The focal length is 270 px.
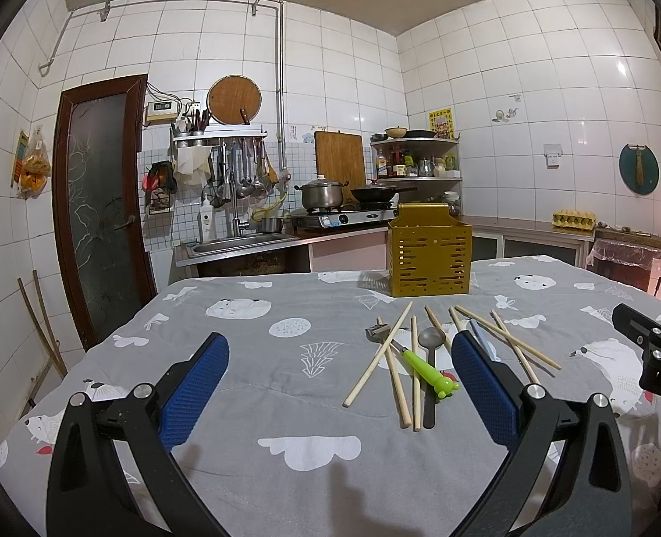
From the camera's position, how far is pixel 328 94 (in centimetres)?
177.2

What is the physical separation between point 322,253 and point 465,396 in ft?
3.816

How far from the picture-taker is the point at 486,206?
1.844 meters

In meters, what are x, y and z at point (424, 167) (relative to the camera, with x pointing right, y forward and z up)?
(0.746, 1.952, 0.800)

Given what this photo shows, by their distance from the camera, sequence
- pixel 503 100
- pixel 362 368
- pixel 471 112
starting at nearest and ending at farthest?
pixel 362 368
pixel 503 100
pixel 471 112

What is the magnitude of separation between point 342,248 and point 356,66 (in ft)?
5.544

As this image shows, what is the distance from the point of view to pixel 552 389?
0.181m

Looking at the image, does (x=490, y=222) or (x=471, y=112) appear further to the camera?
(x=471, y=112)

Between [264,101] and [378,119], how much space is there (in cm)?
102.5

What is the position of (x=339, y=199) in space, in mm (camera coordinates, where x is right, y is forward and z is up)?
(51, 1529, 398)

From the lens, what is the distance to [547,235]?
1048mm

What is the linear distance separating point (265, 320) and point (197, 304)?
16.0cm

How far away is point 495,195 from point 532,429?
2183 mm

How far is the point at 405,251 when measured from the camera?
1.512 feet

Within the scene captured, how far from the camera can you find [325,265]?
137.6 centimetres

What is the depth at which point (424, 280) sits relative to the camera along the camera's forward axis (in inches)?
18.52

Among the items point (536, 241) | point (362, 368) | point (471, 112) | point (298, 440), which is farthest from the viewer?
point (471, 112)

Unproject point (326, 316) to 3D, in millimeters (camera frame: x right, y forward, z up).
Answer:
(-6, 420, -75)

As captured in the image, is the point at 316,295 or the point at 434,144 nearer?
the point at 316,295

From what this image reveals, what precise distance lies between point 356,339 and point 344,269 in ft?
3.675

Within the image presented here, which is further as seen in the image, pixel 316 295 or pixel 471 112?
pixel 471 112

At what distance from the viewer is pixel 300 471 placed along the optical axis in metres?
0.155

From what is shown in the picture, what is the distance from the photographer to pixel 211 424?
0.195 metres
